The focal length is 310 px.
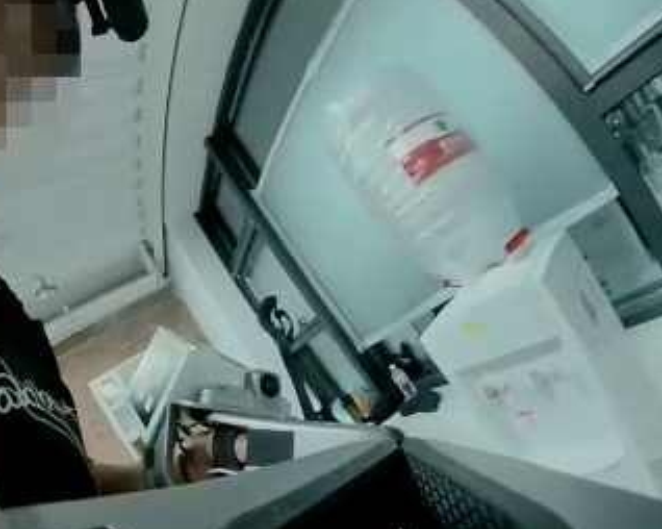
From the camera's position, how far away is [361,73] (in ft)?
3.958

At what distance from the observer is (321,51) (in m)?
1.303

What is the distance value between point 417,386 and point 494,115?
143.6 centimetres

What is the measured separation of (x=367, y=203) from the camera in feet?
2.145

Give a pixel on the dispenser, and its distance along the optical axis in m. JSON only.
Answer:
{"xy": [542, 350], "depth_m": 0.427}

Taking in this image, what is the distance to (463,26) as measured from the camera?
83.2 cm

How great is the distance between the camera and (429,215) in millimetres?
535

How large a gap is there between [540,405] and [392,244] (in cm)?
103.3

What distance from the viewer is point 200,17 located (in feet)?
4.725

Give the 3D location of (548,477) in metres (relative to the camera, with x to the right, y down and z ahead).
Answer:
(0.053, 0.055, 0.057)

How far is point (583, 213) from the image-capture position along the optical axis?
2.534ft

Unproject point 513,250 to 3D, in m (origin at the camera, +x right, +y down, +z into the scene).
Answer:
(0.325, -0.028, 0.502)

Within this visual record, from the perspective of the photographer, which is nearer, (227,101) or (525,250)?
(525,250)

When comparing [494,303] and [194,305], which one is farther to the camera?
[194,305]

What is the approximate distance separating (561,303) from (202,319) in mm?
3382

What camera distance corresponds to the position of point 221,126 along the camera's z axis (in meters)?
2.210

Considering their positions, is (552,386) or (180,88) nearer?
(552,386)

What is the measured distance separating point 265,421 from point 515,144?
1057 mm
